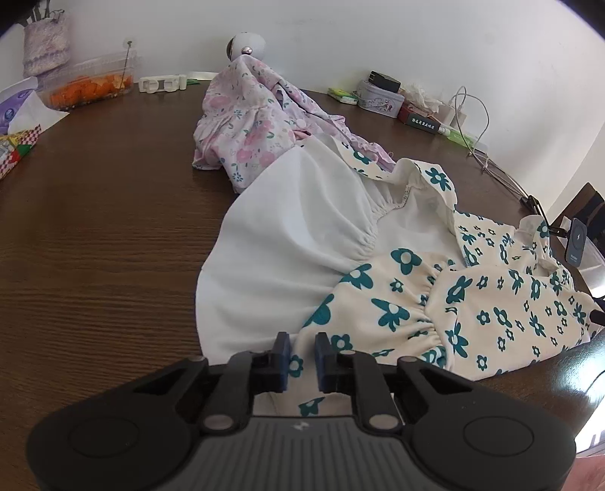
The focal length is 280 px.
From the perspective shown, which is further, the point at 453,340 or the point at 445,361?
the point at 453,340

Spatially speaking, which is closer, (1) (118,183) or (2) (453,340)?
(2) (453,340)

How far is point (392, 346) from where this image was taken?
0.546ft

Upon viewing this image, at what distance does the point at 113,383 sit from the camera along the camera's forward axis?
0.435ft

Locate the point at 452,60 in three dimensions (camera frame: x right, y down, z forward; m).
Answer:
(0.410, -0.579, 0.512)

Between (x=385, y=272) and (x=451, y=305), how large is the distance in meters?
0.065

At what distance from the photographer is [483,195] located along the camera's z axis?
0.444m

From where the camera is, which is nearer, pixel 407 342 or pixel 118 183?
pixel 407 342

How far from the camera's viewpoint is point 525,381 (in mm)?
200

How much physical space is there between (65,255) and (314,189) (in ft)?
0.749

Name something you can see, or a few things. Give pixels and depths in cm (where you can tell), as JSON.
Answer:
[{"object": "pink floral garment", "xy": [248, 124], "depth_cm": 24.2}, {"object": "dress", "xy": [490, 302], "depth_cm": 23.4}, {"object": "food container", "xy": [91, 84]}]

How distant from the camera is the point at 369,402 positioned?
6.8cm

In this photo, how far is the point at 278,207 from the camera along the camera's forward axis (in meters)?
0.212

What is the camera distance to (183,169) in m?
0.272

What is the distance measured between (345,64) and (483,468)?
747mm

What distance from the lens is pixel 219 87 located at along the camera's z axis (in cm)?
30.6

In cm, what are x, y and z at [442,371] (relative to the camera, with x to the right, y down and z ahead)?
(4.7, 3.3, 8.1)

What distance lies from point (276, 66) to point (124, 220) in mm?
554
